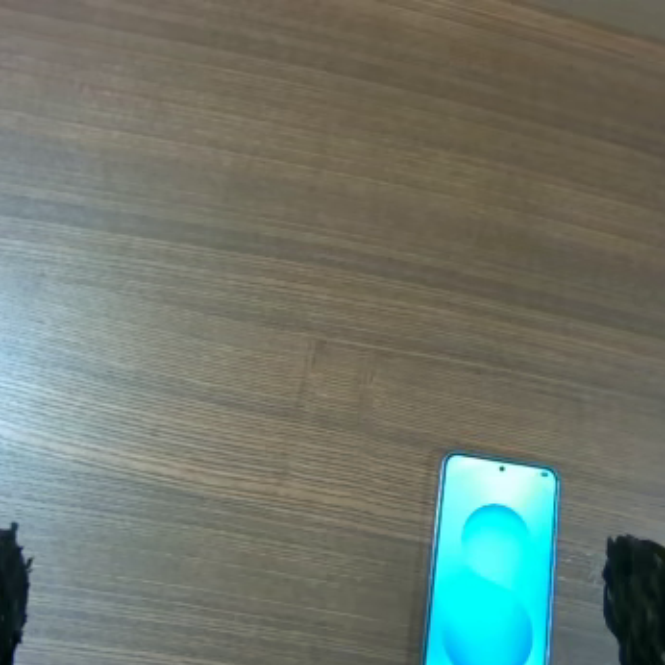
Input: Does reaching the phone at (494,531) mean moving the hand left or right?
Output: My answer: right.
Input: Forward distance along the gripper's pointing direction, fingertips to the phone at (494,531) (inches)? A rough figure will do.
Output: 8 inches.
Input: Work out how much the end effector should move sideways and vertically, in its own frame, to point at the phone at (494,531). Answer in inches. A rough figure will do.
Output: Go 4 inches to the right and 7 inches down.
